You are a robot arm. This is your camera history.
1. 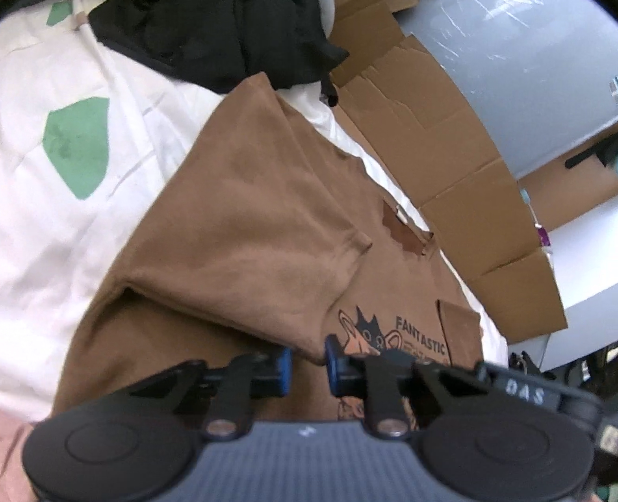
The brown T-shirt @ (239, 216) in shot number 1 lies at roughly 168 millimetres from the camera.
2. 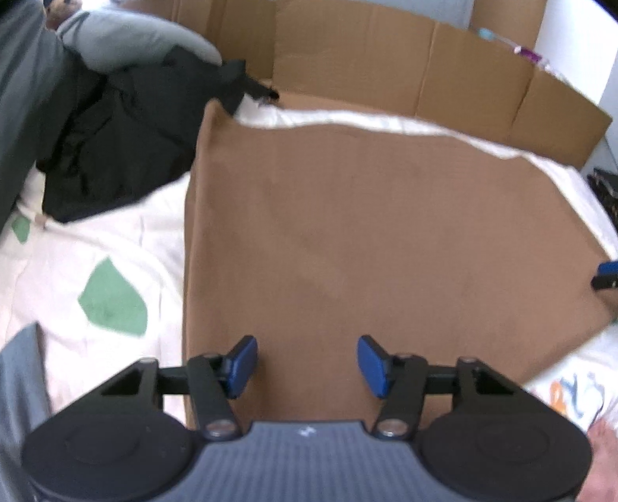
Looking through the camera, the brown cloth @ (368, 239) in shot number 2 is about 230 millimetres away.
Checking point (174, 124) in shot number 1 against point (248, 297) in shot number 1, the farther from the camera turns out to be point (174, 124) in shot number 1.
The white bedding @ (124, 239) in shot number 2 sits 203 millimetres from the camera.
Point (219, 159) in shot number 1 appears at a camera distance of 177 millimetres.
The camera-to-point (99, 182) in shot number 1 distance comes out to 121 millimetres.
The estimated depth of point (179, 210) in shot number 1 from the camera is 141 millimetres.
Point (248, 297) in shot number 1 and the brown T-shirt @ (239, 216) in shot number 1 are 50 millimetres apart.
